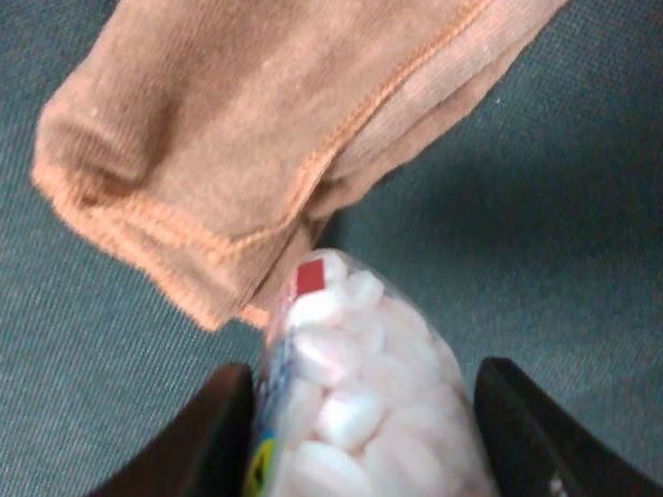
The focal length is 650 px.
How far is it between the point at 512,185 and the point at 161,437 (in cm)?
16.3

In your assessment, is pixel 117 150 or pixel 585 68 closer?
pixel 117 150

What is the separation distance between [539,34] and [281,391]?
0.529 ft

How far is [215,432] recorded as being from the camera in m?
0.095

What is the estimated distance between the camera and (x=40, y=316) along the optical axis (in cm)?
23.8

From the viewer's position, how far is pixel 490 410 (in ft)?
0.360

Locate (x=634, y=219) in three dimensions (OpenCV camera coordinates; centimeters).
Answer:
(10.6, -1.0, 22.8)

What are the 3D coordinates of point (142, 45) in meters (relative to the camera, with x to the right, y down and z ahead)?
(-0.048, -0.052, 0.168)

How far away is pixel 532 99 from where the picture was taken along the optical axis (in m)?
0.214

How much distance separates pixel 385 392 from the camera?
95mm

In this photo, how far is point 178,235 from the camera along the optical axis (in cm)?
19.6

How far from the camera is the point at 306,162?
17.4cm

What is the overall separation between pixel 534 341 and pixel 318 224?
9.7 cm

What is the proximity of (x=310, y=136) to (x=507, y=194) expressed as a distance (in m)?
0.083

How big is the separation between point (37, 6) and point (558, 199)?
18.0cm

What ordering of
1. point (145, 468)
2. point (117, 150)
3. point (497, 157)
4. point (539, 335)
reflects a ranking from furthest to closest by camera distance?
point (539, 335) → point (497, 157) → point (117, 150) → point (145, 468)

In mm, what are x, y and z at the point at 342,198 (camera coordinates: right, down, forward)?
(3, -15, 197)

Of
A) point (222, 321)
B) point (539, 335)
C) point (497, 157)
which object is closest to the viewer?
point (222, 321)

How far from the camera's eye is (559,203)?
22.6 cm

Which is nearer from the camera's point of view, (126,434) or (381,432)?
(381,432)

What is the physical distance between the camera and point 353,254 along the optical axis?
0.760ft

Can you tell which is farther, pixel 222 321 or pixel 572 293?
pixel 572 293

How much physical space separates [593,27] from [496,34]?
46mm
